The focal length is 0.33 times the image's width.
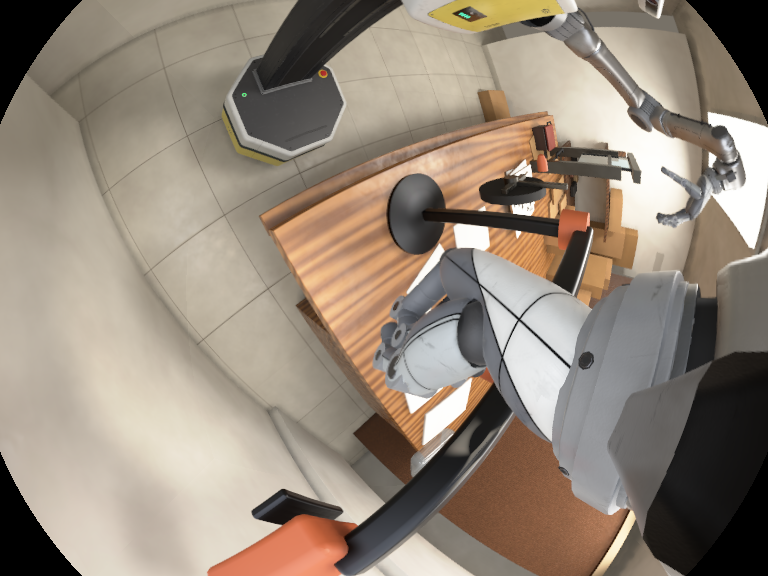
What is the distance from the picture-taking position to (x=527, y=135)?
1237 mm

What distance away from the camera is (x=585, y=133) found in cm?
172.7

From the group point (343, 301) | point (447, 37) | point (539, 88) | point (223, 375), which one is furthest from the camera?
point (539, 88)

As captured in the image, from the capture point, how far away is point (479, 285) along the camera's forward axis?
0.088 meters

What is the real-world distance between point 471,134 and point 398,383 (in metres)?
1.171

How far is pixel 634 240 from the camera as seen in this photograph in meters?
1.789

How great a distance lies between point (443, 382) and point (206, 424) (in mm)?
882

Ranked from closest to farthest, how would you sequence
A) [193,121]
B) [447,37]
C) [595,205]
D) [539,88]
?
[193,121]
[447,37]
[539,88]
[595,205]

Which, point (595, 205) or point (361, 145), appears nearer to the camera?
point (361, 145)

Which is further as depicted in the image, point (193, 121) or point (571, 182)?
point (571, 182)

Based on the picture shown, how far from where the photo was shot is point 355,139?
1325mm

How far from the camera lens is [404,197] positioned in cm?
69.1

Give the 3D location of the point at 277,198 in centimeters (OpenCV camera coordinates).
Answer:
(-54.2, -45.5, 114.7)

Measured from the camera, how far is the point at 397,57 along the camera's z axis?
1298 mm

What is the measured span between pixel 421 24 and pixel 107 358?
281.6 cm

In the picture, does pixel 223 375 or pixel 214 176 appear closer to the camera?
pixel 214 176

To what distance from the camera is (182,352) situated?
31.24 inches

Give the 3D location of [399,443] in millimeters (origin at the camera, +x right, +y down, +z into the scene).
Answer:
(123, 1237, 1738)

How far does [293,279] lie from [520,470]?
6.341 ft

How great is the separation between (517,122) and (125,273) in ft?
7.130

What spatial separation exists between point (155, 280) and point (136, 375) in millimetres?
659

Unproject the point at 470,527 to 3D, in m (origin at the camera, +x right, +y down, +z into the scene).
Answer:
(0.557, 1.542, 1.026)

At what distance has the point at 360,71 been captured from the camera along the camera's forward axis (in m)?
1.184
